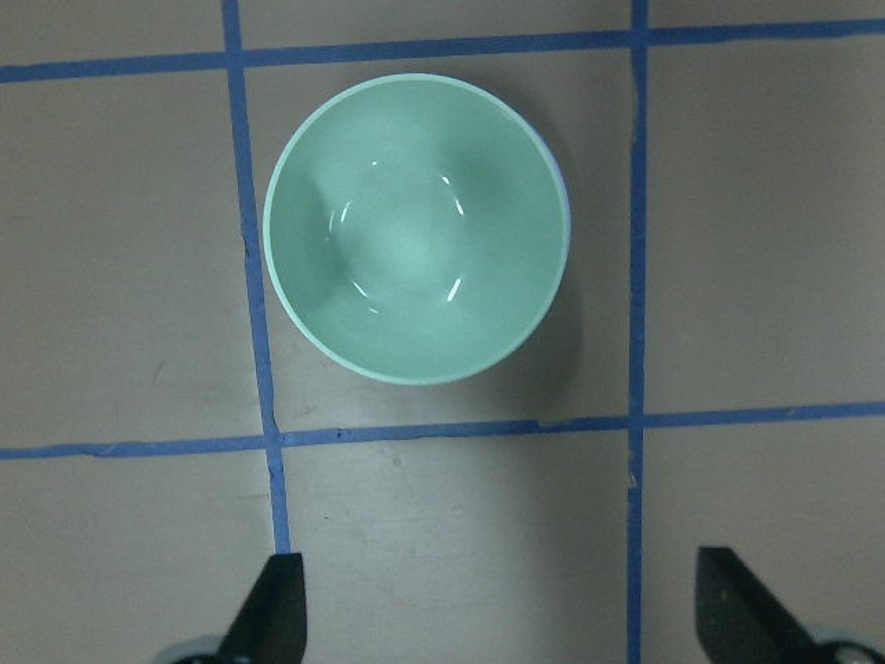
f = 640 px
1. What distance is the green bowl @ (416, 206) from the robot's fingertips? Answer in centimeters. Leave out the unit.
26.8
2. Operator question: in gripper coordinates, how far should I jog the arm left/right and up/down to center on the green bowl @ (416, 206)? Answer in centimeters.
left: 3.2; up: 10.8
